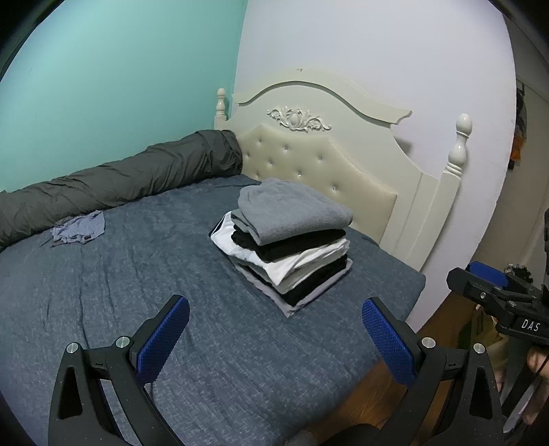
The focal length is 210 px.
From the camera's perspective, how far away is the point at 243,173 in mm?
1227

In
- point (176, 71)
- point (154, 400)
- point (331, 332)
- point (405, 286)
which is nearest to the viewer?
point (154, 400)

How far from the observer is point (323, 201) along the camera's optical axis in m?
0.491

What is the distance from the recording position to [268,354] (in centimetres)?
40.0

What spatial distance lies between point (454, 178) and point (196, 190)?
1.130 meters

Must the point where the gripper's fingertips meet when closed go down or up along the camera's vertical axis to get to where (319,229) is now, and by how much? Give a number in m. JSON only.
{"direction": "up", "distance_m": 0.052}

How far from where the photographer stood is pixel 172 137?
1.142 m

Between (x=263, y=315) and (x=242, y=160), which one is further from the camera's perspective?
(x=242, y=160)

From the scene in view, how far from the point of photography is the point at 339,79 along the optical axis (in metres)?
0.603

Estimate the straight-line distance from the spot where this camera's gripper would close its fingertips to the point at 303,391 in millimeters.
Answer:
328

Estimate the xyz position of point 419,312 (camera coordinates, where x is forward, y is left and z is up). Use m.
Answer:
(0.765, -0.658, -0.340)

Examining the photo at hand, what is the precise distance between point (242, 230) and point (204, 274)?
0.675 ft

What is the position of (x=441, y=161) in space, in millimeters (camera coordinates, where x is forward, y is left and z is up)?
(541, -581, 264)

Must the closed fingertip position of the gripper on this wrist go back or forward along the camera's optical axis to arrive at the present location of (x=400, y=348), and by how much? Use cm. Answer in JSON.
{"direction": "back", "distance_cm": 6.0}

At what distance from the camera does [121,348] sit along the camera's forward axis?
6.2cm

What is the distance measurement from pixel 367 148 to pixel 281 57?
0.738 metres

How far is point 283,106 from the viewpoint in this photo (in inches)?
33.49

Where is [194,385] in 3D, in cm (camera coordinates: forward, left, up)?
(32.2, 15.7, -28.9)

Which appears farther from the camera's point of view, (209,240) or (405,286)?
(209,240)

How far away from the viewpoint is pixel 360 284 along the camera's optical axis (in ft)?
1.859

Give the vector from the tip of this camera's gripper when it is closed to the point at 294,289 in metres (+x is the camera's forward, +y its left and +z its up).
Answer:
(0.360, -0.046, -0.089)

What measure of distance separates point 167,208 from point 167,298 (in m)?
0.537

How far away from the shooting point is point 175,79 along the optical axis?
3.074ft

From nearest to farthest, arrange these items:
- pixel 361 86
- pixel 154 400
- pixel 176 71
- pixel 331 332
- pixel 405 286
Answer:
pixel 154 400 → pixel 331 332 → pixel 405 286 → pixel 361 86 → pixel 176 71

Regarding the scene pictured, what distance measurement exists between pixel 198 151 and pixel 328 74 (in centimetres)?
77.3

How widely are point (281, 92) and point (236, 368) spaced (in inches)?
41.50
